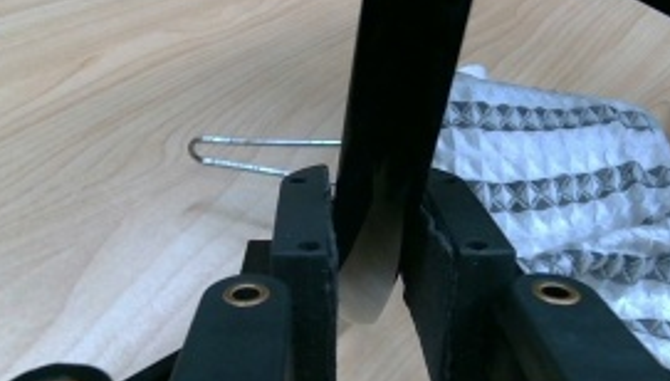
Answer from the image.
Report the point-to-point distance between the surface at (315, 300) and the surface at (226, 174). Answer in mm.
168 millimeters
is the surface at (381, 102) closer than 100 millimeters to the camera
Yes
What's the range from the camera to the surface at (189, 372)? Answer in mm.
59 millimeters
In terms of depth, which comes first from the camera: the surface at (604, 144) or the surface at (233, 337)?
The surface at (233, 337)
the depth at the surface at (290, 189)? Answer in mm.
105 millimeters
